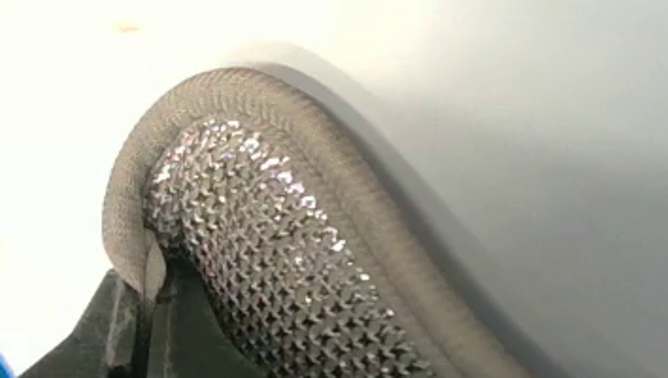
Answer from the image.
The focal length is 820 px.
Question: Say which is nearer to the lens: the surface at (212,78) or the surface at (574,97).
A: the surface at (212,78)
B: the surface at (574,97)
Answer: B

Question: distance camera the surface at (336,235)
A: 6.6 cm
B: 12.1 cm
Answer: B

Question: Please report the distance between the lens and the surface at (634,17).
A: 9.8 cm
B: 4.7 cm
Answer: A

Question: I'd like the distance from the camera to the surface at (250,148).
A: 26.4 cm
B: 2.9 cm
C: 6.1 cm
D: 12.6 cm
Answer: D

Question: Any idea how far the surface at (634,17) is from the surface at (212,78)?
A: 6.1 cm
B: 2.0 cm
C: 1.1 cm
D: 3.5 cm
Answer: A

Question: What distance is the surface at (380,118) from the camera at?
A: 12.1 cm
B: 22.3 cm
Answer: A

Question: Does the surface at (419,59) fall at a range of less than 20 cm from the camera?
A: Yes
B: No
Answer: A

